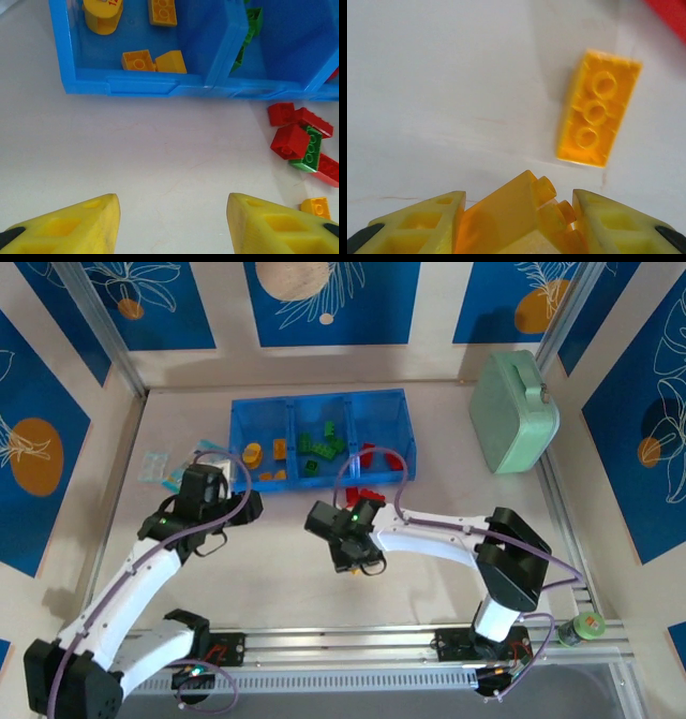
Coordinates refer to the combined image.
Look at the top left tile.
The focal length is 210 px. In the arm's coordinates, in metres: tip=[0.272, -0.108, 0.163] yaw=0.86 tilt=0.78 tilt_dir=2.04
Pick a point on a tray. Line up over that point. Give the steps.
Tray: pixel (137, 85)
Going straight down, the gripper lands at: (125, 192)
Gap right in the image ≈ 0.001 m
Gap up in the image ≈ 0.106 m
Image right, in the arm's axes = (cos(yaw), sin(yaw)) = (cos(0.86), sin(0.86)) = (0.652, 0.758)
Image up, in the arm's axes = (-sin(yaw), cos(yaw)) = (-0.758, 0.652)
Move = gap right * image right + gap up * image up = 0.001 * (0.652, 0.758) + 0.106 * (-0.758, 0.652) = (-0.080, 0.070) m
Target = tip + move = (0.272, -0.108) + (-0.080, 0.070) = (0.192, -0.038) m
Length of the move = sqrt((-0.080)^2 + 0.070^2) = 0.106 m
Already lined up (within 0.02 m)? 0.106 >= 0.02, so no
